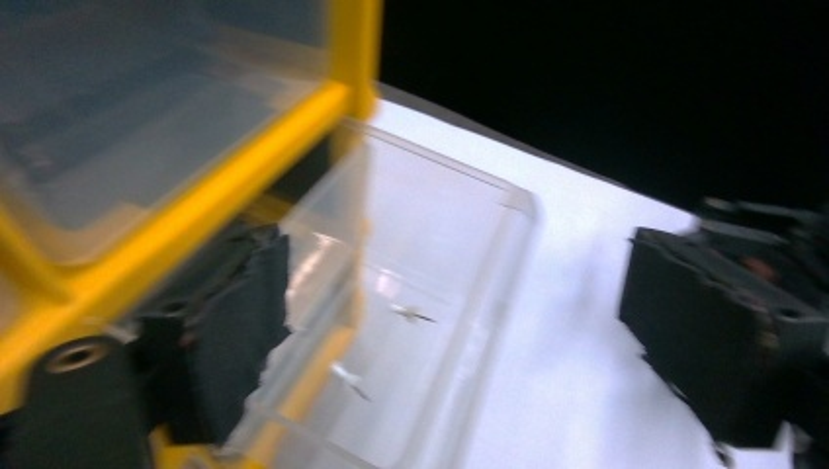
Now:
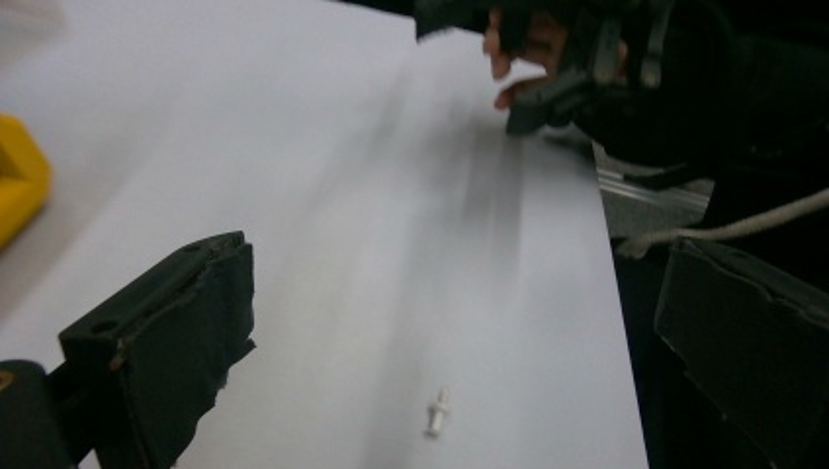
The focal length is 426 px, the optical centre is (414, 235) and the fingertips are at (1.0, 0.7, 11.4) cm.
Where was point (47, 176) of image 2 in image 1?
[359, 322]
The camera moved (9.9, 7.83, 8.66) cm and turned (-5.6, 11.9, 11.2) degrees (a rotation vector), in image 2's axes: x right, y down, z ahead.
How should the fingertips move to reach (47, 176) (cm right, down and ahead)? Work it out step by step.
Match in image 1: (359, 322)
Lens distortion: small
Corrected for the turn = (359, 322) rotated by (5.6, -11.9, -11.2) degrees = (282, 300)
Disparity in x = 282 - 47 = 235 px
Pixels from centre = 282 - 414 = -132 px
Depth = (focal length * move right - pixels from centre * move ahead) / disparity = (426 * 9.9 - (-132) * 8.66) / 235 = (4217.4 - (-1143.12)) / 235 = 5360.52 / 235 = 22.8 cm
Right of the camera ≈ -19.9 cm
Down from the camera ≈ -3.2 cm
From the fingertips = (right, down, depth) - fingertips = (-19.9, -3.2, 22.8) - (1.0, 0.7, 11.4) = (-20.9, -3.9, 11.4) cm
Would closing now pinch that exact spot? no
